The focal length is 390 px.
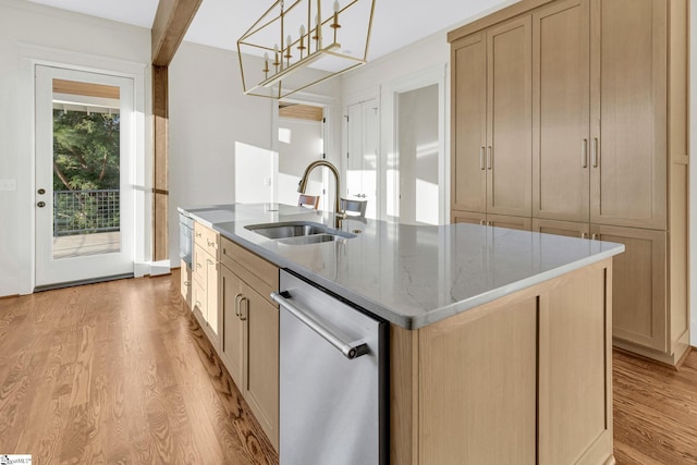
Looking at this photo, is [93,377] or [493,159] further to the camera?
[493,159]

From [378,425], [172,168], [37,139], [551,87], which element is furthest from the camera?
[172,168]

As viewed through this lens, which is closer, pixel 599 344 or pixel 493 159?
pixel 599 344

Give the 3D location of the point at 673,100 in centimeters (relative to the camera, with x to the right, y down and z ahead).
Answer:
(185, -75, 225)

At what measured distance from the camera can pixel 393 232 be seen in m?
1.87

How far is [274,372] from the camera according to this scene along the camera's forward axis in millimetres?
1463

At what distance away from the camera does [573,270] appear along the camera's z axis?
48.1 inches

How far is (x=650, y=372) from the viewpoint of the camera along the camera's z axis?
230 cm

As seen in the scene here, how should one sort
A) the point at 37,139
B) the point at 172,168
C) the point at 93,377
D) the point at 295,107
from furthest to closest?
the point at 295,107 > the point at 172,168 > the point at 37,139 > the point at 93,377

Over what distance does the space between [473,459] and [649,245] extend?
2.09m

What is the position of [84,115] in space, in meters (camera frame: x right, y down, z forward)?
(-2.78, -1.23, 4.15)

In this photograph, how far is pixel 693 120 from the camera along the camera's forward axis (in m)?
2.47

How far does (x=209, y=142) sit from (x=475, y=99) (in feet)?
10.9

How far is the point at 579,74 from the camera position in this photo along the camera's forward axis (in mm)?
2580

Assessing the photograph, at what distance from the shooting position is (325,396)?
106 cm

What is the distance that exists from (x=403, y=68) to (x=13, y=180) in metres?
4.38

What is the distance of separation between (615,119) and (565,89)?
400 millimetres

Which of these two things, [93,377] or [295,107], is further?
[295,107]

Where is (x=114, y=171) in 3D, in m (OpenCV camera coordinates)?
(-2.59, -0.68, 4.38)

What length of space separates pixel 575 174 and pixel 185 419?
272 cm

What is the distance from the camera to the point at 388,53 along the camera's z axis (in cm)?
515

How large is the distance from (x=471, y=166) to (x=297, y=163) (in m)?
4.50

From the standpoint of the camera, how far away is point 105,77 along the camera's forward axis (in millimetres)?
4258
